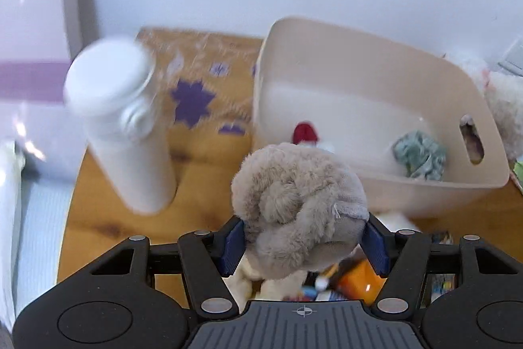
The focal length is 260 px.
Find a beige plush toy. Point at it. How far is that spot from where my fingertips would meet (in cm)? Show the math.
Where the fingertips would meet: at (296, 213), depth ≈ 13.1 cm
Beige plush toy: at (322, 214), depth ≈ 10.9 cm
Ahead = object depth - fingertip depth = 10.9 - 13.1 = -2.2 cm
Right of the fingertips ≈ 1.1 cm
Down from the fingertips ≈ -0.5 cm
Distance = √(ahead² + right² + down²) = √((-2.2)² + 1.1² + (-0.5)²) = 2.5 cm
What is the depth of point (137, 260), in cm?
7.1
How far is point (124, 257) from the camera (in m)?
0.075
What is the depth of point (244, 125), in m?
0.351
